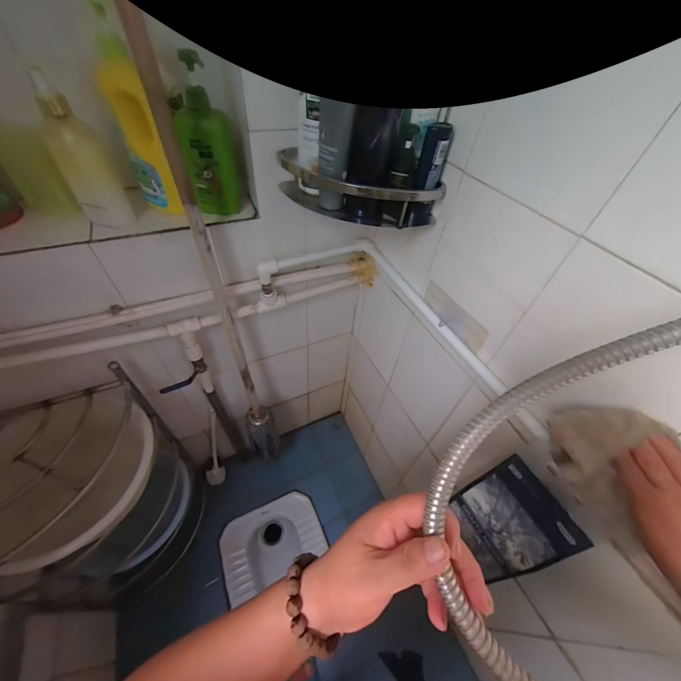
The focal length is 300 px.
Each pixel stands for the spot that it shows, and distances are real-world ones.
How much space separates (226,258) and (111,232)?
200mm

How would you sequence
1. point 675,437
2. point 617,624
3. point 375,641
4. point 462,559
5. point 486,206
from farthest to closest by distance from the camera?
point 375,641 > point 617,624 > point 486,206 > point 675,437 > point 462,559

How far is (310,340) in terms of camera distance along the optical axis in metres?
0.993

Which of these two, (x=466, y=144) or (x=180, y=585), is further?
(x=180, y=585)

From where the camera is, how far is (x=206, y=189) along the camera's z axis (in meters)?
0.565

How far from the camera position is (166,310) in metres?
0.628

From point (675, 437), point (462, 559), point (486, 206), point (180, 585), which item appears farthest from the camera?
point (180, 585)

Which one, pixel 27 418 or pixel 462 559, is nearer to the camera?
pixel 462 559

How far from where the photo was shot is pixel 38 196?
0.543m

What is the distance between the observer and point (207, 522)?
1.124 metres

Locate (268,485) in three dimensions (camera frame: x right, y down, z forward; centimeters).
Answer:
(-30.7, 61.3, 126.1)

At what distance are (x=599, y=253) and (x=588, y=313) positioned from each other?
68mm

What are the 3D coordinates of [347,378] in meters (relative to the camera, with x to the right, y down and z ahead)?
(0.029, 0.162, 1.269)

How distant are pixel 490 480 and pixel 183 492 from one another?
0.860m

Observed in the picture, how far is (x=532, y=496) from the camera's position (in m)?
0.454

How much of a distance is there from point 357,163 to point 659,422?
50.0cm

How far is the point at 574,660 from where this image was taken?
21.23 inches

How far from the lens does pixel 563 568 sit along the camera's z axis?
671 millimetres

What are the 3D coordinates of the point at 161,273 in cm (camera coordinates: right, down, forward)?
(-37.6, -14.0, 62.5)

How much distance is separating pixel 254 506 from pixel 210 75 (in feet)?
4.404

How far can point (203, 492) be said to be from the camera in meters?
1.165

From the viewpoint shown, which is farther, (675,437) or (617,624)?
(617,624)

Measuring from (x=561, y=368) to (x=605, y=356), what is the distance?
23 mm
